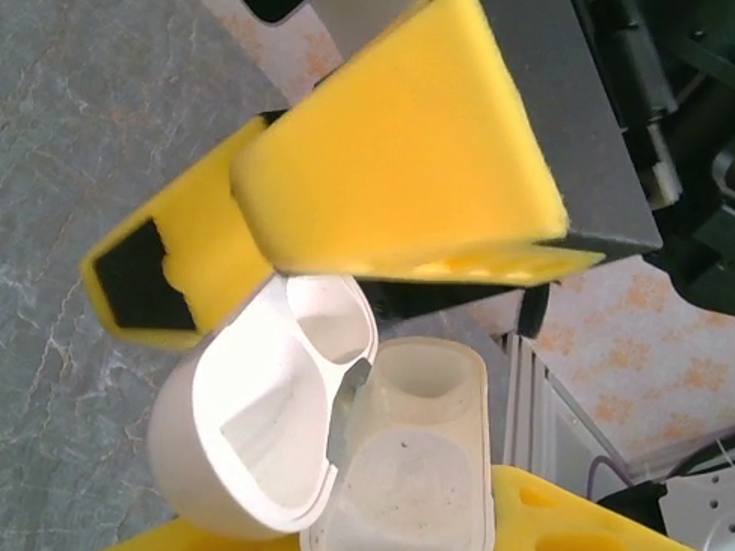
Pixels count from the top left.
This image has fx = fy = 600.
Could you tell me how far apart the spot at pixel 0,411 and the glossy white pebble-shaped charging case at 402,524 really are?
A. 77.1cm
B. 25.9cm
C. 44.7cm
B. 25.9cm
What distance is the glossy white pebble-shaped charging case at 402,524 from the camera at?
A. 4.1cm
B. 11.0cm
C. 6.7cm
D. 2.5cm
C. 6.7cm
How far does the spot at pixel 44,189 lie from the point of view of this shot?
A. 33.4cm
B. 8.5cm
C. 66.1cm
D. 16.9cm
A. 33.4cm
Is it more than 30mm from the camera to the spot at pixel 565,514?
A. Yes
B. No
A. Yes
